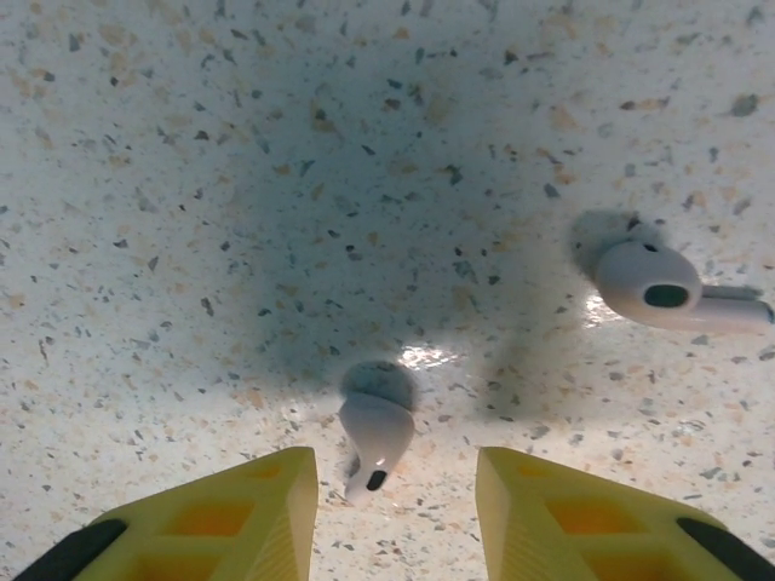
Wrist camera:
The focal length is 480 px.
The z-distance from the camera to the pale earbud at pixel (375, 436) is 9.7 centimetres.
For the TCP to aim directly at the pale earbud at pixel (375, 436), the required in-plane correction is 0.4 centimetres to the left and 0.3 centimetres up.
